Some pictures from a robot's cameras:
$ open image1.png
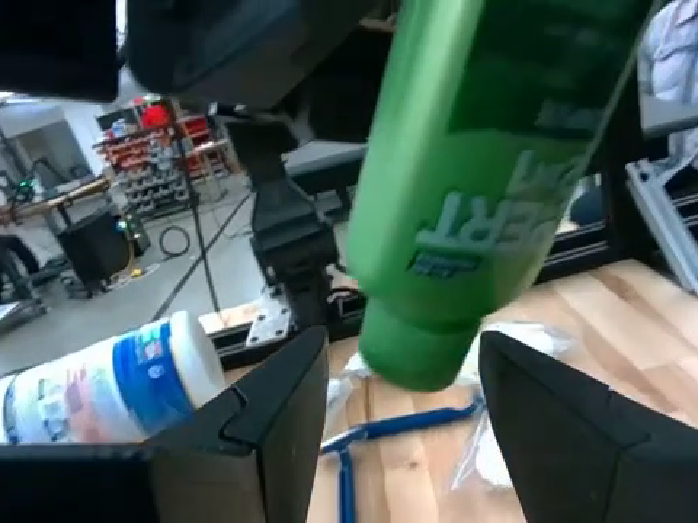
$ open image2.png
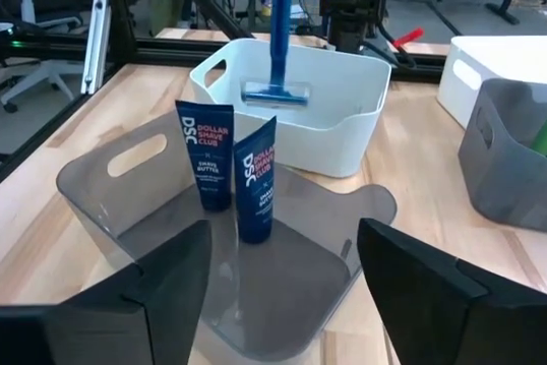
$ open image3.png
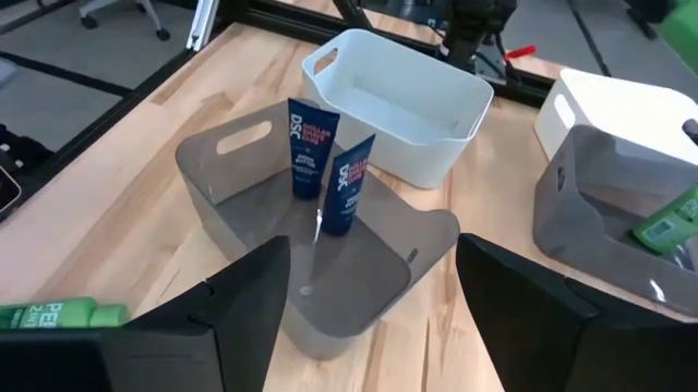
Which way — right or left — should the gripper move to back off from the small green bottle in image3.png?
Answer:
left
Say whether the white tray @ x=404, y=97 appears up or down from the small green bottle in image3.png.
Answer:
up
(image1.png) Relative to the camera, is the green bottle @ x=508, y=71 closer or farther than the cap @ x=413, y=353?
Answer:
closer
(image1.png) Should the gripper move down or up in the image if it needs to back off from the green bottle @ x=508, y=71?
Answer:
down
